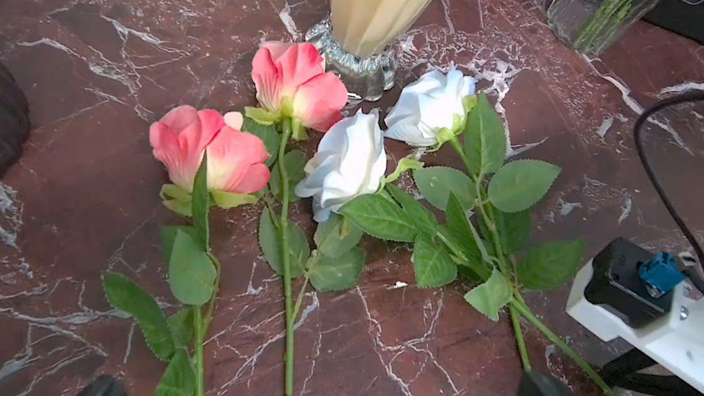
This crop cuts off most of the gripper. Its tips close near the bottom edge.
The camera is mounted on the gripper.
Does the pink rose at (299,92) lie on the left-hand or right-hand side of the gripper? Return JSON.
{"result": "left"}
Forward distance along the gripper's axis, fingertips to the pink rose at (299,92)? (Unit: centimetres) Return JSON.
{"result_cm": 24.8}
